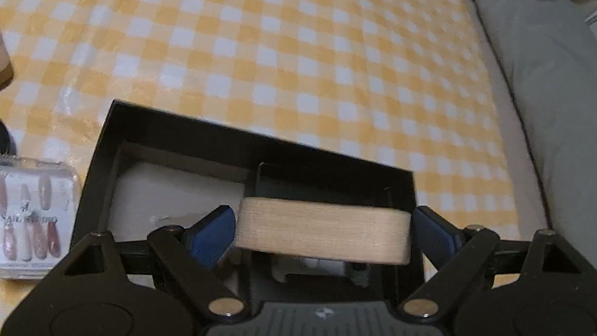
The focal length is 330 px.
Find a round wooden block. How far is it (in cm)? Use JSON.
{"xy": [324, 234], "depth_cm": 13.6}
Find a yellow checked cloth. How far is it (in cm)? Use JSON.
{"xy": [280, 10], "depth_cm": 31.3}
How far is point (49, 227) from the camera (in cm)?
14.2
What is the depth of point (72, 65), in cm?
19.2
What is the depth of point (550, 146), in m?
0.418
